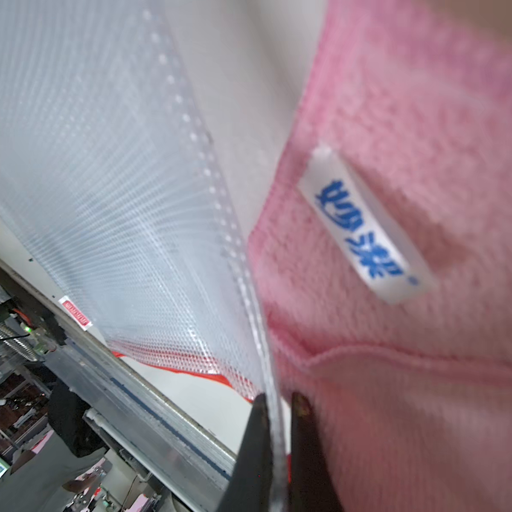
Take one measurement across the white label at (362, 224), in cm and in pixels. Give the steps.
Actual size ≈ 1.0 cm
Opposite edges: (337, 244), (384, 209)
Size in the image = √((384 − 337)² + (244 − 209)²) = 59 px
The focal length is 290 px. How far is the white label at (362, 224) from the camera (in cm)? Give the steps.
Depth = focal length × actual size / size in the image = 290 × 1.0 / 59 = 4.9 cm
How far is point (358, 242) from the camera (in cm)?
5.2
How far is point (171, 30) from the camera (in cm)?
4.7
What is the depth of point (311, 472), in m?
0.062
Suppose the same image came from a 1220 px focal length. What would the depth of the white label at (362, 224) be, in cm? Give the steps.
Depth = focal length × actual size / size in the image = 1220 × 1.0 / 59 = 20.7 cm
